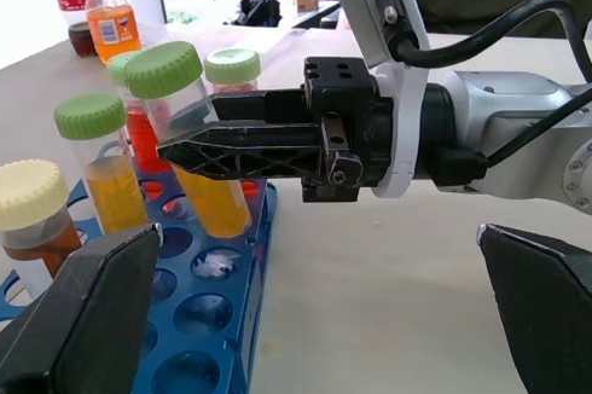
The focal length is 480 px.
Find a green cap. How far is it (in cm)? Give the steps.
Location: (96, 115)
Edge pixels: (55, 123), (124, 111)
Size in the image = √((124 − 55)² + (123 − 111)²) = 70 px
Physical size ≈ 3.4 cm
Depth = focal length × physical size / size in the image = 480 × 3.4 / 70 = 23.3 cm
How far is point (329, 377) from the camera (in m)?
0.246
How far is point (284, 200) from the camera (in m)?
0.377
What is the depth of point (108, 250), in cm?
7.9
